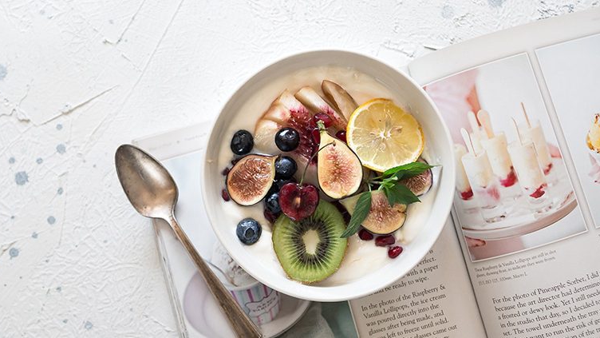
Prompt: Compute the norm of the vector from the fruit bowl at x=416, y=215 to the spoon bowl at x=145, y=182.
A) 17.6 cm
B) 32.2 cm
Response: A)

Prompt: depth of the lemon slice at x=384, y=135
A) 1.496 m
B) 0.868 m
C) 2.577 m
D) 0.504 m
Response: D)

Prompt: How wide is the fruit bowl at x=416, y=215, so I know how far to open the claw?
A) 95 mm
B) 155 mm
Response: B)

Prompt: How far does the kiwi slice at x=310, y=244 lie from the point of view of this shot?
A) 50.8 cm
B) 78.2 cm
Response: A)

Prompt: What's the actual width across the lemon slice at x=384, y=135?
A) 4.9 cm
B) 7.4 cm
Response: A)

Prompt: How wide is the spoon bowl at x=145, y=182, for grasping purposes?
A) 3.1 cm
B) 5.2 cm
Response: A)

